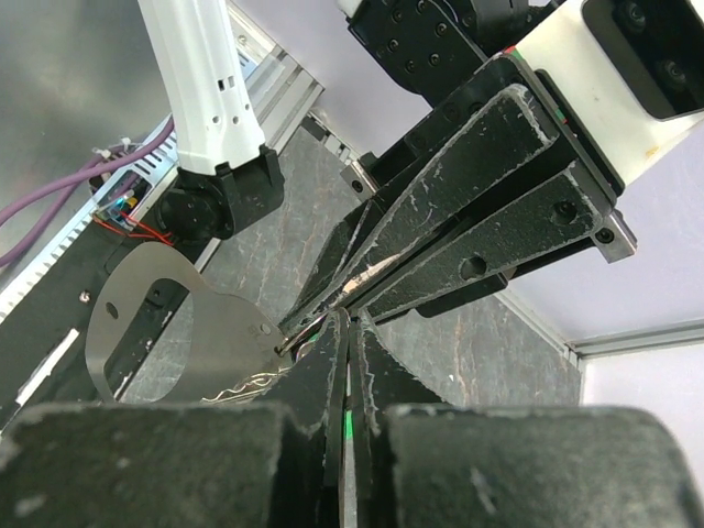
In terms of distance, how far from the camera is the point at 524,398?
2.560 ft

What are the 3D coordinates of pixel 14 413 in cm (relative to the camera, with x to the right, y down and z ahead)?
(-27.5, 12.1, 38.5)

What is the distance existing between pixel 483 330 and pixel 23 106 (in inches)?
26.28

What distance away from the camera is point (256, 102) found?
626 mm

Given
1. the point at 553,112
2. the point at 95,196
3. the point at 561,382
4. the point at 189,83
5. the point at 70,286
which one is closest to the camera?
the point at 553,112

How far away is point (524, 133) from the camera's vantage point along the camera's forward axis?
0.14 metres

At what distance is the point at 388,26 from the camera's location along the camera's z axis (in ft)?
0.74

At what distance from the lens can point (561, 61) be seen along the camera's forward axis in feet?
0.48

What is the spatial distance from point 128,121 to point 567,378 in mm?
820

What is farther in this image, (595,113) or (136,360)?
(136,360)

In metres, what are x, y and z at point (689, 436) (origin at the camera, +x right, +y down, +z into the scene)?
(0.526, 0.269, 0.731)

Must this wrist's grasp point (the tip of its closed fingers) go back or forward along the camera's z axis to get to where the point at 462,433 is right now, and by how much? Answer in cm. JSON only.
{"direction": "back", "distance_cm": 11.6}

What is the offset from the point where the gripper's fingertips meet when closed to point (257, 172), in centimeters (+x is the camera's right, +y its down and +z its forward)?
(-8.2, -9.8, 27.1)

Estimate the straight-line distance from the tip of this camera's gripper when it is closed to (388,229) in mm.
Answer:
33

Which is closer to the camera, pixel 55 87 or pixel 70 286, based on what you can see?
pixel 70 286

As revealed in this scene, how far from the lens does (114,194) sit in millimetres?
484

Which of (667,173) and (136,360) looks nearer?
(136,360)

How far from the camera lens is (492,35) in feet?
0.70

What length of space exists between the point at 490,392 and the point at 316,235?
1.214 ft

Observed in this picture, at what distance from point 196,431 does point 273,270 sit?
544 millimetres

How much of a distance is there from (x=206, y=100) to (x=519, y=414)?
0.38 metres

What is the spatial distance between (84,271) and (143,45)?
280 mm

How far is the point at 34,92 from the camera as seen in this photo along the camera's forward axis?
46.4cm

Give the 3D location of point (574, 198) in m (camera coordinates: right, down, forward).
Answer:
(0.066, -0.019, 0.140)

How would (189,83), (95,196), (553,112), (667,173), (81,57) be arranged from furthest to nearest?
1. (667,173)
2. (81,57)
3. (95,196)
4. (189,83)
5. (553,112)

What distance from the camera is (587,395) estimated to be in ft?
2.95

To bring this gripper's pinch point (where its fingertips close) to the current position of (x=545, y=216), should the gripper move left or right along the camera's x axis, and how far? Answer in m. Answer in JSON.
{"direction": "right", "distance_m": 0.060}
